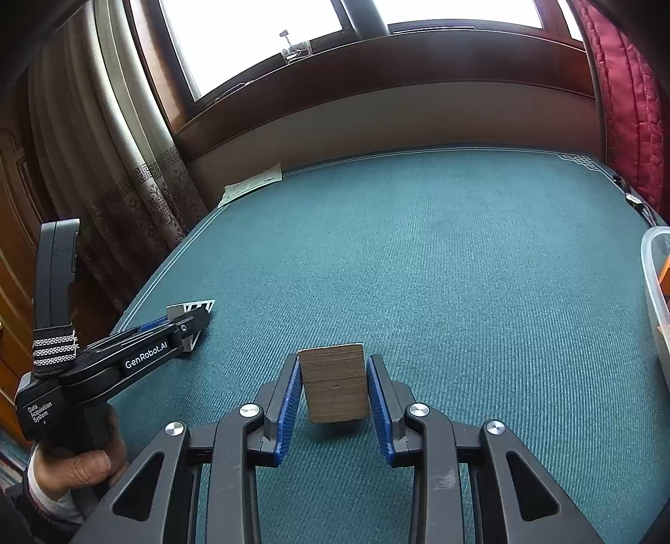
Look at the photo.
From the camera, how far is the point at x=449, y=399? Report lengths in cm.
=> Its depth is about 11.6 centimetres.
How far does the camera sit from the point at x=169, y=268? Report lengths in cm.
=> Roughly 35.0 centimetres.
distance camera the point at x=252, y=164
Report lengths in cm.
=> It's roughly 55.5 centimetres from the lens.
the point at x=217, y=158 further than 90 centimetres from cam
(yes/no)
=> no
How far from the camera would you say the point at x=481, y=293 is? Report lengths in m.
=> 0.154 metres, roughly.
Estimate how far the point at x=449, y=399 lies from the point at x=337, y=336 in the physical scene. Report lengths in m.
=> My estimate is 0.082 metres.
